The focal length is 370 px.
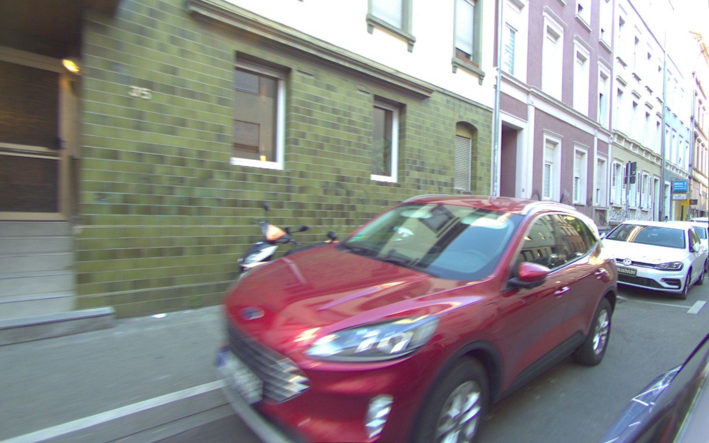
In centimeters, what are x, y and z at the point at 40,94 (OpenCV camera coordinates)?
(-410, -157, 485)

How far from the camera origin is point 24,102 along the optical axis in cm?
470

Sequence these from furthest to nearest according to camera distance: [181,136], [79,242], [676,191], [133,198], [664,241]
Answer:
[676,191], [664,241], [181,136], [133,198], [79,242]

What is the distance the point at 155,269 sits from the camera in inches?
181

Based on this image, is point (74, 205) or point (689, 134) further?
point (689, 134)

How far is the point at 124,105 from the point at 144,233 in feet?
4.87

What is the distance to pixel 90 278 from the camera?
4164 mm

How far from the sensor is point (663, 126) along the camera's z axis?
22.6 metres

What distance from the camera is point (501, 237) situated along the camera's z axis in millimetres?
2739

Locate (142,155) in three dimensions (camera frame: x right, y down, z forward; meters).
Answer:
(-2.53, -0.73, 4.49)

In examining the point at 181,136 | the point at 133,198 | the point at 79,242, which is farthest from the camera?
the point at 181,136

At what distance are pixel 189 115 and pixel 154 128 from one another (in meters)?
0.47

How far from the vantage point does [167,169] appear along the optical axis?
15.3ft

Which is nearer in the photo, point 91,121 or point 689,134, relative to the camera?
point 91,121

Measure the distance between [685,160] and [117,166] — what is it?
36.3 m

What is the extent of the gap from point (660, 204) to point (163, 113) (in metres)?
28.3

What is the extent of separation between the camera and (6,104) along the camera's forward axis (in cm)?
465

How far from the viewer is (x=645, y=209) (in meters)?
20.1

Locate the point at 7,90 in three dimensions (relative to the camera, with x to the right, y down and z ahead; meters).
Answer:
(-4.30, -1.53, 4.60)

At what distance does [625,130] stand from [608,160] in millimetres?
2366

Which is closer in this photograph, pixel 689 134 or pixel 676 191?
pixel 676 191

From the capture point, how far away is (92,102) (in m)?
4.15

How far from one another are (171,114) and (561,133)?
12.4 metres
